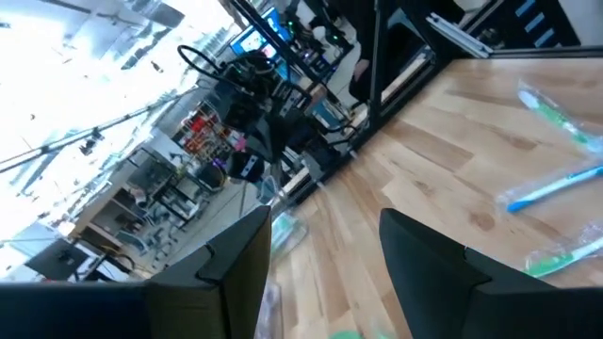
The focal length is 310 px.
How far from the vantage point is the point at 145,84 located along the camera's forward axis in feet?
14.671

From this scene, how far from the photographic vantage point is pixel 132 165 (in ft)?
14.706

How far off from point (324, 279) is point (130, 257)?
189.55 inches

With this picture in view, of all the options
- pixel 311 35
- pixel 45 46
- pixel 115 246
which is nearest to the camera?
pixel 311 35

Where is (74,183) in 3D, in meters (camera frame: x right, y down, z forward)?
(-3.201, 0.157, 4.231)

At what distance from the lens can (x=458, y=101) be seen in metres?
0.554

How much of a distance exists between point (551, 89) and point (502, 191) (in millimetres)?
173

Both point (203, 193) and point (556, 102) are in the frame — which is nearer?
point (556, 102)

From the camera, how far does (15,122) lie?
3861 mm

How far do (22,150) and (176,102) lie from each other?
2.037 metres

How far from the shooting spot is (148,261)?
4.541m

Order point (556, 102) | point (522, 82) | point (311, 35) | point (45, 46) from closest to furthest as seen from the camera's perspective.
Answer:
point (556, 102) < point (522, 82) < point (311, 35) < point (45, 46)

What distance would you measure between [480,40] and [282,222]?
1.810 feet

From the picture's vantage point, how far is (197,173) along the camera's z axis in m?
4.774

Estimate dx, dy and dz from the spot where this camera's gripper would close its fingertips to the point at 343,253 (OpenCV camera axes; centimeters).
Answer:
(5.6, 11.5, 38.9)

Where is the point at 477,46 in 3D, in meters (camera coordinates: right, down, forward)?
(0.341, -0.246, 0.593)

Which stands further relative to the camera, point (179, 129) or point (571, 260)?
point (179, 129)

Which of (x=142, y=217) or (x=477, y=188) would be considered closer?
(x=477, y=188)

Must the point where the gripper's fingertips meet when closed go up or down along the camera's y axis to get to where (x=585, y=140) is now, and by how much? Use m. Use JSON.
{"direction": "up", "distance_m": 0.052}

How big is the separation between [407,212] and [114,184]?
4.912 meters

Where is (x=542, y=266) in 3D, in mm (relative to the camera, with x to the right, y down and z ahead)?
(213, 84, 269)

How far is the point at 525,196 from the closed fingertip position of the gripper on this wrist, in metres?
0.318

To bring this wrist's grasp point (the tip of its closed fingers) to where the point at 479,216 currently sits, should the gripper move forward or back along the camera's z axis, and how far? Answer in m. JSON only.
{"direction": "forward", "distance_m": 0.246}

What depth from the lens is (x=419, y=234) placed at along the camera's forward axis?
3.21 inches

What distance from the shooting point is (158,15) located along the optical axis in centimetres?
439.8

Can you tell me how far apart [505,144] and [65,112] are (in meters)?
5.192

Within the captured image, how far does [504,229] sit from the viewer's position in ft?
1.052
